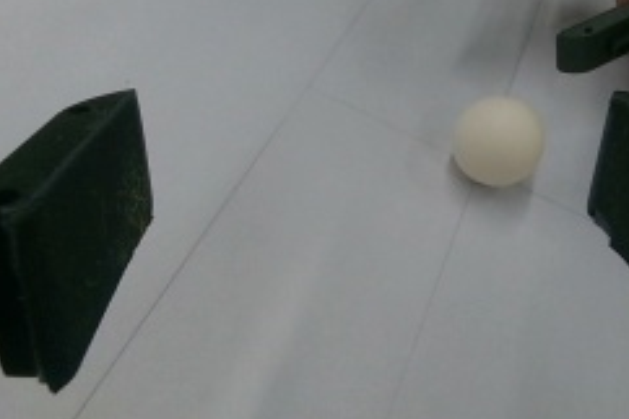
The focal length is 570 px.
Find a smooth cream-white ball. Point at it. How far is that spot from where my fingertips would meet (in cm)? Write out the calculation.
Where the fingertips would meet: at (359, 147), depth ≈ 10.8 cm
Smooth cream-white ball: at (497, 134), depth ≈ 23.8 cm
Forward = object depth − fingertip depth = 23.8 − 10.8 = 13.0 cm
Right of the fingertips ≈ 6.4 cm
Down from the fingertips ≈ -1.1 cm
Total distance = √(forward² + right² + down²) = √(13.0² + 6.4² + (-1.1)²) = 14.5 cm
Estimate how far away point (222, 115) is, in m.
0.260
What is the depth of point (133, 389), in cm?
18.4
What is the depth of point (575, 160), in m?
0.284
